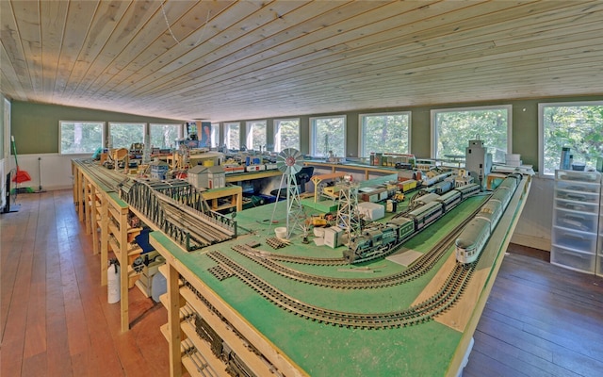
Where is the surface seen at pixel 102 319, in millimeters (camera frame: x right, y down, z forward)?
(-1859, 1218, 2621)

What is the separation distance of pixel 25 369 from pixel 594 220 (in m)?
6.03

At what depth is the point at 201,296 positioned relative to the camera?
1363 mm

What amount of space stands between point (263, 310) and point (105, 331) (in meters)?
2.37

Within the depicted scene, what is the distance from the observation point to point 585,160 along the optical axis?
4.20m

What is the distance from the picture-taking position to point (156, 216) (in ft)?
6.04

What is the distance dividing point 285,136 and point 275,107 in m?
1.95

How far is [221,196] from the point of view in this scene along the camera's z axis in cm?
301

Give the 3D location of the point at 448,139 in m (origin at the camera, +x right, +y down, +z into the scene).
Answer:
(2.74, -0.92, 5.23)

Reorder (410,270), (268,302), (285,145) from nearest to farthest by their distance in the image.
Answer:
(268,302) → (410,270) → (285,145)

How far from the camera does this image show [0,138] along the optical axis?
18.7 ft

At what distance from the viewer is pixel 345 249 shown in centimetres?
140

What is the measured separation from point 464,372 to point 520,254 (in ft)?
10.2

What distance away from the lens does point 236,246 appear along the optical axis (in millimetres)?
1425

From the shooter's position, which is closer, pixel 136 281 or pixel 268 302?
pixel 268 302

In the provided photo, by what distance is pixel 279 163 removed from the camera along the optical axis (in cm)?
169

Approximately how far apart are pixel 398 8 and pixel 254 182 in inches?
164

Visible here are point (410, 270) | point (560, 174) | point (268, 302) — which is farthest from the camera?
point (560, 174)

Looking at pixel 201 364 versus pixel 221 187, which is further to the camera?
pixel 221 187

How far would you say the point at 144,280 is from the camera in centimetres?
309

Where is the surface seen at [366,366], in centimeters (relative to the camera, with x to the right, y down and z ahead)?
(16, 44, 70)

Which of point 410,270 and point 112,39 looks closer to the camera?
point 410,270

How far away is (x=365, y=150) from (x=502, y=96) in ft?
8.99
